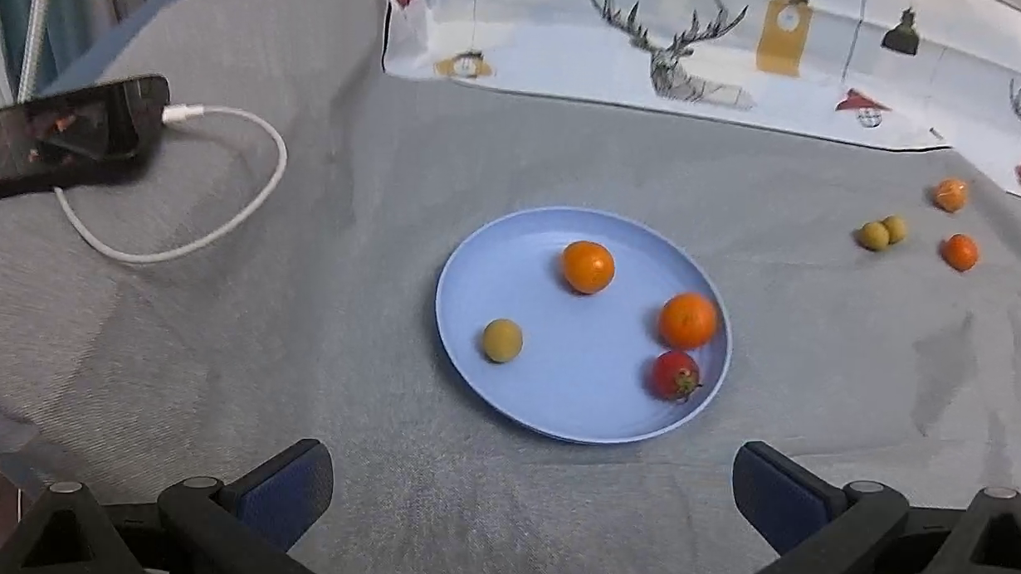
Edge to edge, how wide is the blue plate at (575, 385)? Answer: roughly 195 millimetres
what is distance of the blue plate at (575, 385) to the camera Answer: Roughly 383 millimetres from the viewpoint.
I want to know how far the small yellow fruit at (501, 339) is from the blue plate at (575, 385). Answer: About 55 millimetres, straight-line.
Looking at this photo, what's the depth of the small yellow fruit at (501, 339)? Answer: Maybe 377 millimetres.
